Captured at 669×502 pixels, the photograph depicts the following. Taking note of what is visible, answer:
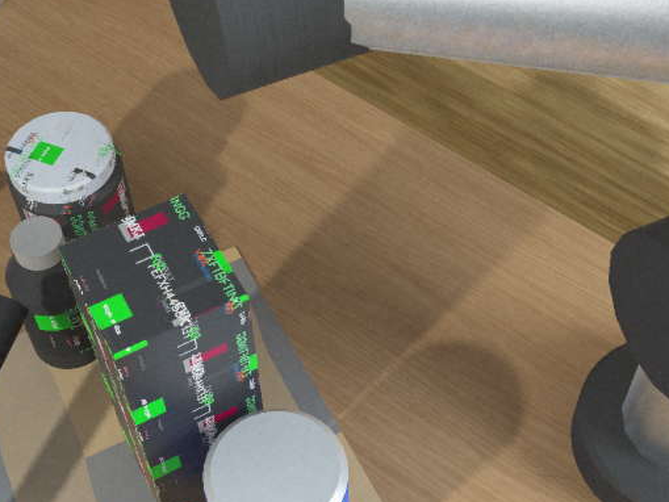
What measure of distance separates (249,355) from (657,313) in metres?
0.202

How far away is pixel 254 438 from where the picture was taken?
1.951 feet

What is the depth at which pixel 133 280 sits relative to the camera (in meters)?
0.545

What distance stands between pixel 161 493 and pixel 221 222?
235 mm

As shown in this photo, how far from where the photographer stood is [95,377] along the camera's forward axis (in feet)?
2.439

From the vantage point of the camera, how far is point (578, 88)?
3.208 feet

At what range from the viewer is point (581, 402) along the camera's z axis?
69.4 cm

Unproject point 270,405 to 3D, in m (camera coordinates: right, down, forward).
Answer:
(-0.041, 0.098, 0.730)

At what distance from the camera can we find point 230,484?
1.902ft

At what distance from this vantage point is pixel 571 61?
424 mm

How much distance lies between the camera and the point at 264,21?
42.7 centimetres

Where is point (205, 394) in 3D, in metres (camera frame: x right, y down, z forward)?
(-0.065, 0.073, 0.587)
